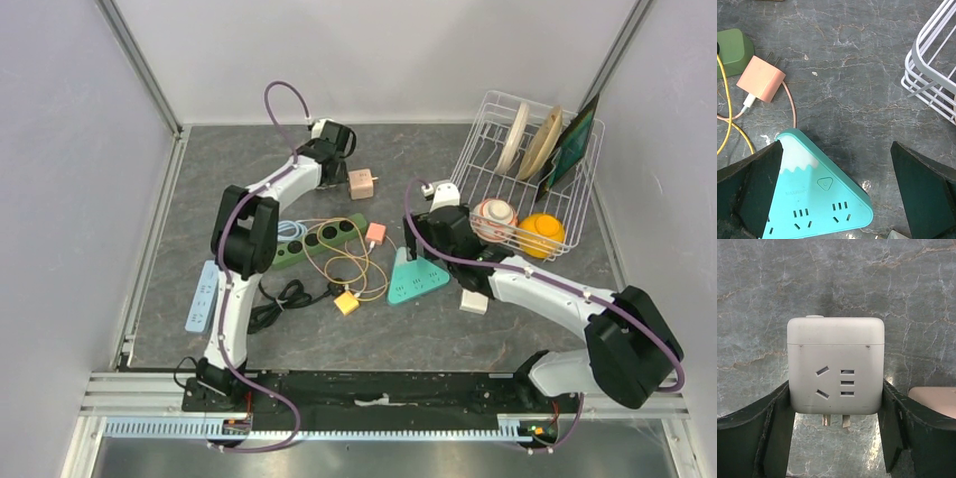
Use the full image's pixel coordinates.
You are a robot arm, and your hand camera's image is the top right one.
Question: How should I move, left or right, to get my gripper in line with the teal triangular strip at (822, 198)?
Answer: left

